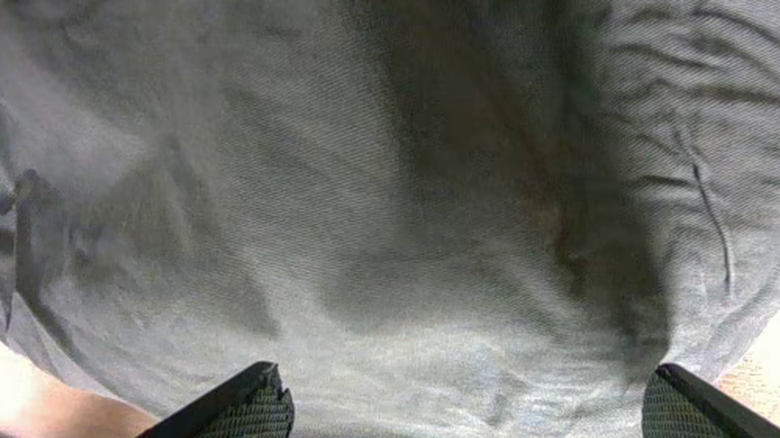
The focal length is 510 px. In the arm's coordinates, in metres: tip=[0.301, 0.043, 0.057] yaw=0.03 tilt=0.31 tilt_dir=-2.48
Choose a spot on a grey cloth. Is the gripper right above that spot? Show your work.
Grey cloth: at (454, 160)
Spot straight below the gripper: (514, 225)
Offset right in the picture: about -0.019 m
Offset up in the picture: about 0.016 m
Picture right, in the arm's axes = (cos(yaw), sin(yaw)) = (cos(0.03), sin(0.03)) = (1.000, 0.030)
Picture up, in the arm's axes = (-sin(yaw), cos(yaw)) = (-0.030, 1.000)
Move = offset right * picture right + offset up * picture up = -0.019 * (1.000, 0.030) + 0.016 * (-0.030, 1.000) = (-0.019, 0.015) m
Goal = tip + move = (0.301, 0.043) + (-0.019, 0.015) = (0.282, 0.058) m
Distance to move = sqrt((-0.019)^2 + 0.015^2) = 0.024 m
Lined up (within 0.02 m)? 0.024 >= 0.02, so no
